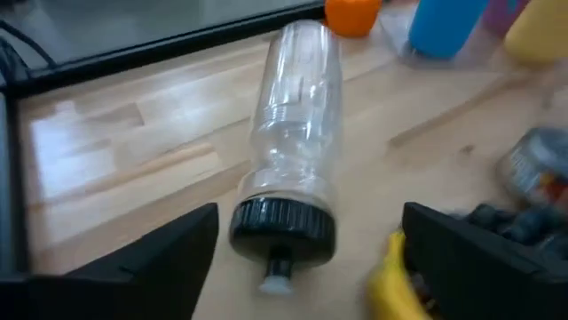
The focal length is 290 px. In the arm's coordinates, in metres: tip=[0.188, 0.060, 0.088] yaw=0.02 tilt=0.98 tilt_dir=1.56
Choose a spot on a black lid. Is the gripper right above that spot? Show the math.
Black lid: pixel (282, 229)
Where the gripper would land: (303, 250)
Offset right in the image ~ -0.011 m
Offset up in the image ~ 0.006 m
Image right, in the arm's axes = (cos(yaw), sin(yaw)) = (cos(0.02), sin(0.02)) = (1.000, 0.020)
Image up, in the arm's axes = (-sin(yaw), cos(yaw)) = (-0.020, 1.000)
Move = offset right * image right + offset up * image up = -0.011 * (1.000, 0.020) + 0.006 * (-0.020, 1.000) = (-0.011, 0.006) m
New position = tip + move = (0.188, 0.060) + (-0.011, 0.006) = (0.177, 0.066) m
Length of the move = sqrt((-0.011)**2 + 0.006**2) = 0.013 m
Lined up (within 0.02 m)? 0.013 < 0.02, so yes
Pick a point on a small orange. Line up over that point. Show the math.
Small orange: pixel (342, 16)
Where the gripper would land: (303, 250)
Offset right in the image ~ 0.066 m
Offset up in the image ~ 0.326 m
Image right, in the arm's axes = (cos(yaw), sin(yaw)) = (cos(0.02), sin(0.02)) = (1.000, 0.020)
Image up, in the arm's axes = (-sin(yaw), cos(yaw)) = (-0.020, 1.000)
Move = offset right * image right + offset up * image up = 0.066 * (1.000, 0.020) + 0.326 * (-0.020, 1.000) = (0.059, 0.327) m
New position = tip + move = (0.188, 0.060) + (0.059, 0.327) = (0.247, 0.387) m
Length of the move = sqrt(0.059**2 + 0.327**2) = 0.332 m
Lined up already (within 0.02 m)? 0.332 >= 0.02, so no
